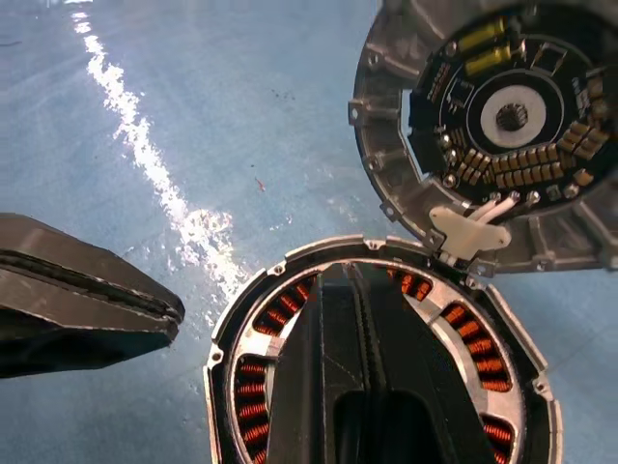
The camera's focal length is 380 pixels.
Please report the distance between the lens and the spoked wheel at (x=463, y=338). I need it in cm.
10.9cm
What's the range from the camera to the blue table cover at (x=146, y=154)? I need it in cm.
21.1cm
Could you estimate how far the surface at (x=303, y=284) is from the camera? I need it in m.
0.121m
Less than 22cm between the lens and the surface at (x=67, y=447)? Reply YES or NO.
YES
